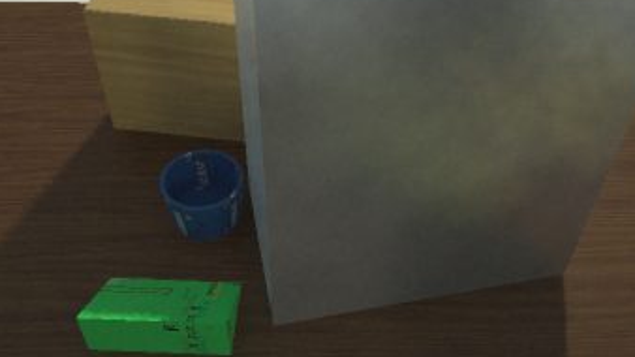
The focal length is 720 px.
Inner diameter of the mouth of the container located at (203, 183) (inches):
1.7 inches
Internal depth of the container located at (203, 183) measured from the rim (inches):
1.1 inches
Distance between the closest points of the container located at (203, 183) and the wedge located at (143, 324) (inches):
1.2 inches
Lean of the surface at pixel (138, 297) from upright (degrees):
56°
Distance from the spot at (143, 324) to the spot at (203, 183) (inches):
4.6 inches
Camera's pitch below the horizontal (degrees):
48°
